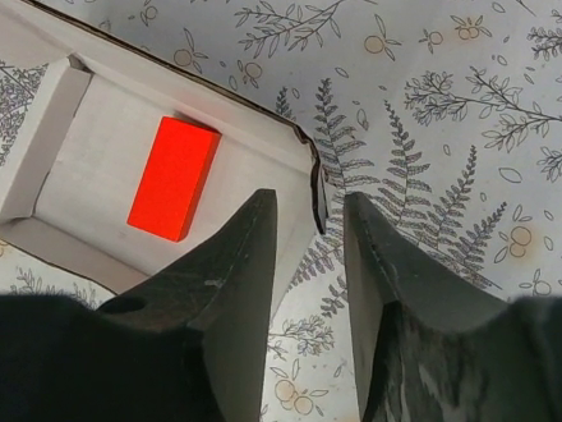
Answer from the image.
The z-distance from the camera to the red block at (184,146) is 24.0 cm.
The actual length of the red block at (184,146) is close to 5.0 cm.
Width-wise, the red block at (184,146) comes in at 2.7 cm.
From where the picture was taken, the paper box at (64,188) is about 25.6 cm away.
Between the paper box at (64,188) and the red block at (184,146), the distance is 6.5 cm.
